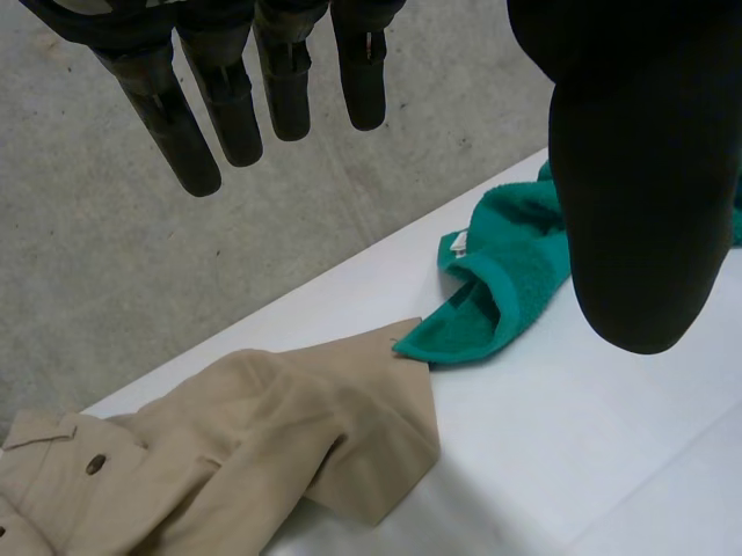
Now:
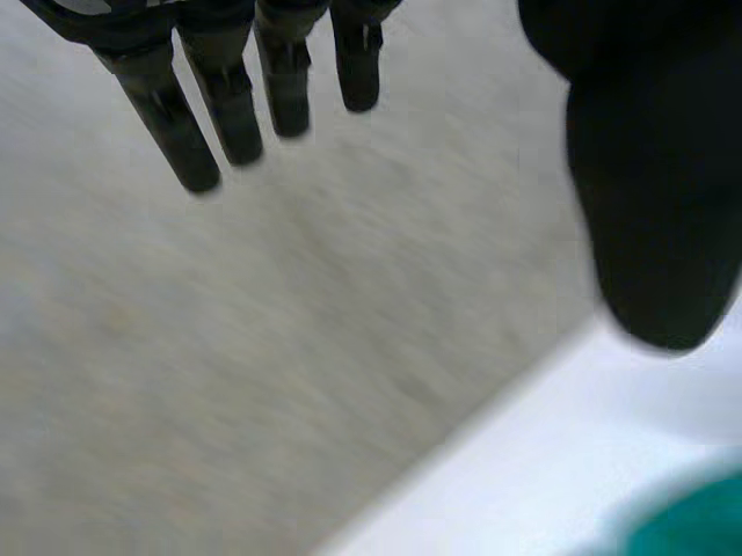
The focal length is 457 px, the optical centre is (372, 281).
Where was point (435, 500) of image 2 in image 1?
[362, 269]
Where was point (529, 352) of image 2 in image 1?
[476, 159]
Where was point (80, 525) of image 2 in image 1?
[16, 246]
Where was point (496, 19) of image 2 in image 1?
out of view
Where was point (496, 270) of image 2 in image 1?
[461, 68]
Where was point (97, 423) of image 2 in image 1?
[25, 149]
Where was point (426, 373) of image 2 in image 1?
[372, 160]
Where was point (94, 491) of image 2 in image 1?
[27, 217]
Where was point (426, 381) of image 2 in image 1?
[371, 168]
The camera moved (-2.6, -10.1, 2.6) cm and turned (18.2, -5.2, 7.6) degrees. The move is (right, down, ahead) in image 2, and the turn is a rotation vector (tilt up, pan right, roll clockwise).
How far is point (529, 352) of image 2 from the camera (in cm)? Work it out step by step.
Same point in image 1: (476, 159)
Lens distortion: small
With the camera's turn undone = (476, 159) rotated by (-18.2, 5.2, -7.6) degrees = (509, 290)
Shift in y = 290 - 352 = -62 px
Pixels from centre = 290 - 281 = 9 px
Depth = (focal length * move down - pixels from centre * move ahead) / shift = (457 * (-10.1) - 9 * 2.6) / (-62) = (-4615.7 - 23.4) / (-62) = -4639.1 / (-62) = 74.8 cm
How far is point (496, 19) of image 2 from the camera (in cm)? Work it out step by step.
Same point in image 1: out of view, so can't triangulate
Depth by eye: about 81.5 cm
